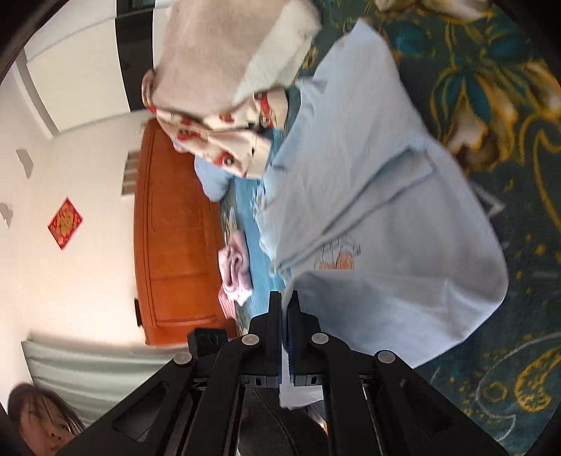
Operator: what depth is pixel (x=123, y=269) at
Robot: 1155 mm.
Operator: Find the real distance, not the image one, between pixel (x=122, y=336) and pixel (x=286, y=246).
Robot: 1443 mm.
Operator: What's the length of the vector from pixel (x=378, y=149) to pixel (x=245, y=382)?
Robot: 154 mm.
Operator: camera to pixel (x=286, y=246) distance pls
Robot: 311 mm.
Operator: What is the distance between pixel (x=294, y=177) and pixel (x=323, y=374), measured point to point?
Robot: 243 mm.
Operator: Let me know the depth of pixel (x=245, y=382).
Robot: 68 mm.
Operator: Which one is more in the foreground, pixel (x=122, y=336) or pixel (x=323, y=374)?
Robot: Pixel (x=323, y=374).
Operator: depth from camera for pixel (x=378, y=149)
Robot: 128 mm.
